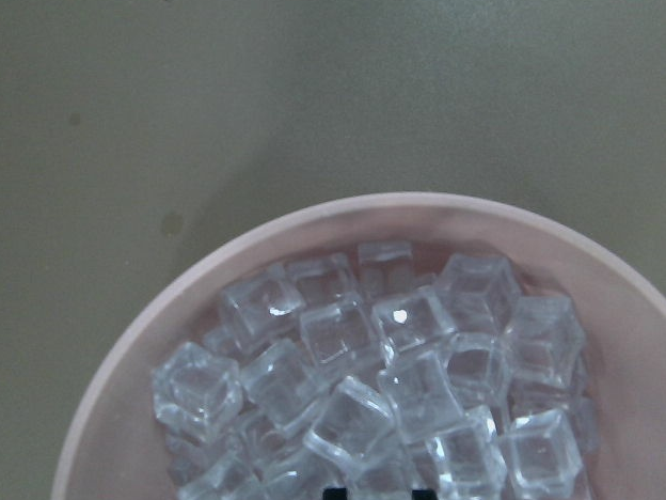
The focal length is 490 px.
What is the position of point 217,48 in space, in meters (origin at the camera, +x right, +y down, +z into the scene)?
(-0.054, -0.094, 0.231)

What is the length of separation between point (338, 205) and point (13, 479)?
0.219 metres

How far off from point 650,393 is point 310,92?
0.598ft

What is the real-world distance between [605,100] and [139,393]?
24.2 cm

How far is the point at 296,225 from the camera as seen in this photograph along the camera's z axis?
0.137 metres

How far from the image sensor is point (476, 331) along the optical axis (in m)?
0.179

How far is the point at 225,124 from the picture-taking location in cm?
23.2

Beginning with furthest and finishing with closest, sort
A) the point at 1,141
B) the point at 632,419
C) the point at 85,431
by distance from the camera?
the point at 1,141
the point at 632,419
the point at 85,431

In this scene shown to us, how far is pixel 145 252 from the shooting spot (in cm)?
23.3

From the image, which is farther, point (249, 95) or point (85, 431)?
point (249, 95)

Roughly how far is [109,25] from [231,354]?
166mm

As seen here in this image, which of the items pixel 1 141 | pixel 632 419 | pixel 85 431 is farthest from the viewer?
pixel 1 141

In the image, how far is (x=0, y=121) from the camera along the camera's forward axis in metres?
0.229

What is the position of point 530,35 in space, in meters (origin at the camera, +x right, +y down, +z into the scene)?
(0.095, -0.103, 0.236)

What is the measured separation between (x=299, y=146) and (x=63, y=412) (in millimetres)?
168

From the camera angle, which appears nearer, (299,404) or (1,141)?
(299,404)

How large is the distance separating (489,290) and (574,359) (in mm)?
39

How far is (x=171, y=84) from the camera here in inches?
9.10

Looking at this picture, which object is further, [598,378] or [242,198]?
[242,198]

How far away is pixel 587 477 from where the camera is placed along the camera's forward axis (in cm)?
18.9

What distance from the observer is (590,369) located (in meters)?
0.178

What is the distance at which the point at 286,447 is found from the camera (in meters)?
0.174

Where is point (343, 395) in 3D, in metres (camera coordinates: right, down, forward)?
(0.004, 0.051, 0.172)
